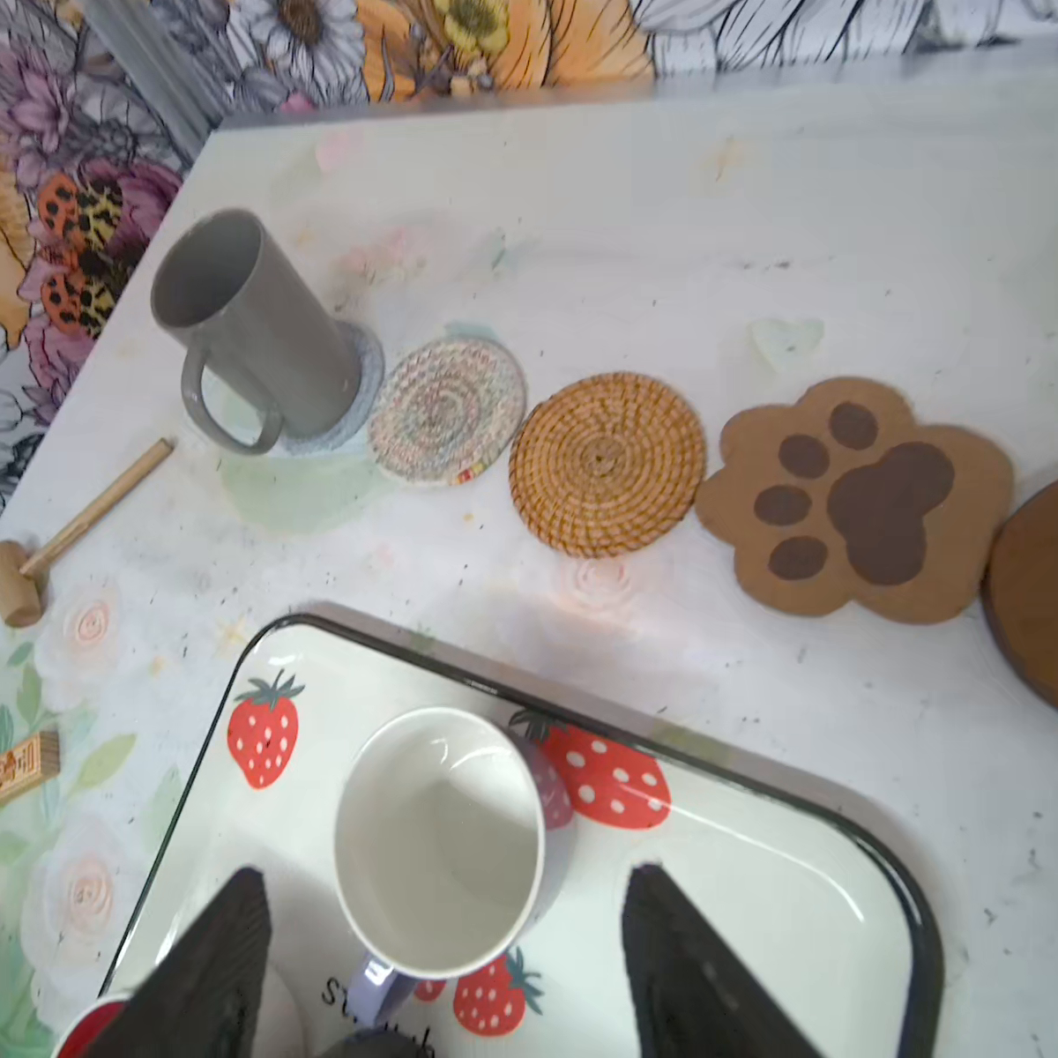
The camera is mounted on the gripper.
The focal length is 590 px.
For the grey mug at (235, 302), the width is 94 mm.
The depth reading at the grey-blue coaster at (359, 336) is 438 mm.
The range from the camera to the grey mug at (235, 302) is 320 mm.
